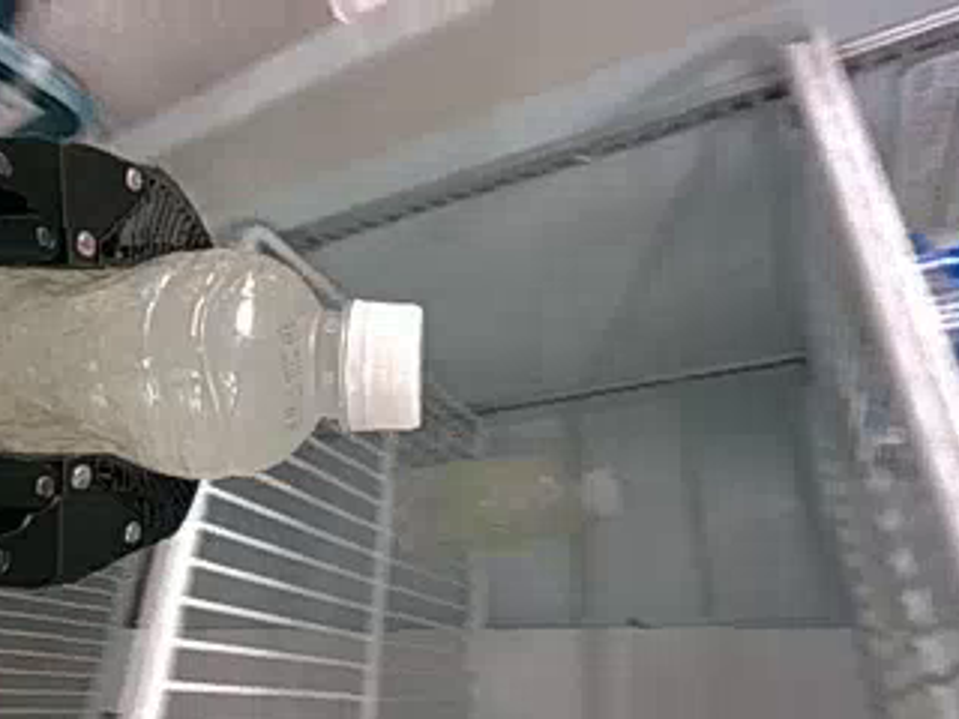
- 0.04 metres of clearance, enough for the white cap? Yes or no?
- yes
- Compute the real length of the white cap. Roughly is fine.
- approximately 0.03 metres
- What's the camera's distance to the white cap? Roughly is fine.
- approximately 0.15 metres
